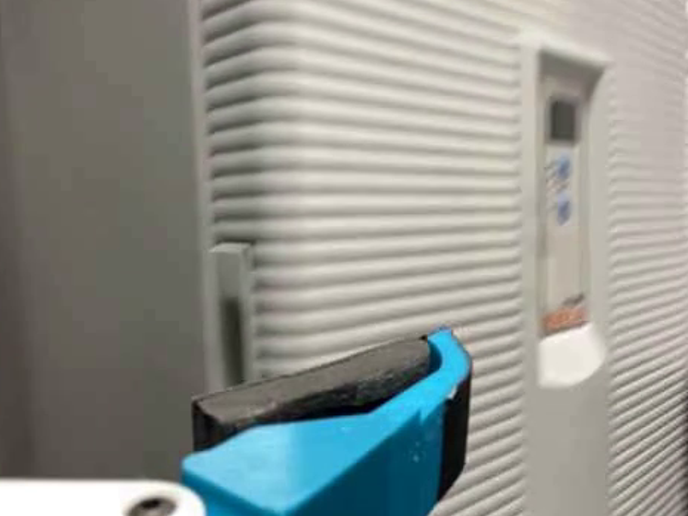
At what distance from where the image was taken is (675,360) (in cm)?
42.2

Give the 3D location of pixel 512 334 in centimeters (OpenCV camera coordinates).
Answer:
(7.5, 3.4, 29.5)

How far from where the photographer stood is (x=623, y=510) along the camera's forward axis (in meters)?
0.37

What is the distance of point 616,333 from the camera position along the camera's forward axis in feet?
1.19

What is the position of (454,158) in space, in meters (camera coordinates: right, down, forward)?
(0.044, -0.039, 0.265)

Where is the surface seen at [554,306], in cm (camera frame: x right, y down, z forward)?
(10.2, 2.4, 32.1)

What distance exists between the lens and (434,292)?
25.9 cm

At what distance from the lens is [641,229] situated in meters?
0.38

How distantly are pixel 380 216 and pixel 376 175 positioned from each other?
0.01m

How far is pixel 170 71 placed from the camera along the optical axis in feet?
0.79

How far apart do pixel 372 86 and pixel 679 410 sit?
32.5 centimetres

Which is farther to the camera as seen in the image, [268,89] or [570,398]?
[570,398]

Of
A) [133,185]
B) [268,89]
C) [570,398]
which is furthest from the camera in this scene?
[570,398]

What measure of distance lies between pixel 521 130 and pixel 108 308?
0.670 feet

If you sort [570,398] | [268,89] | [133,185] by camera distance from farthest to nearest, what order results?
[570,398], [133,185], [268,89]

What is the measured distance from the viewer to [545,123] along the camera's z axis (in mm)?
313

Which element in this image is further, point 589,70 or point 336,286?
point 589,70

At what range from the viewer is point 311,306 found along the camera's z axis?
220 mm

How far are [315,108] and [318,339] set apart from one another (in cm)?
7.6

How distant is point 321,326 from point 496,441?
11.3cm

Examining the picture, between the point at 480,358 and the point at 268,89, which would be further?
the point at 480,358

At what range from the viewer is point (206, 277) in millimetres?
233
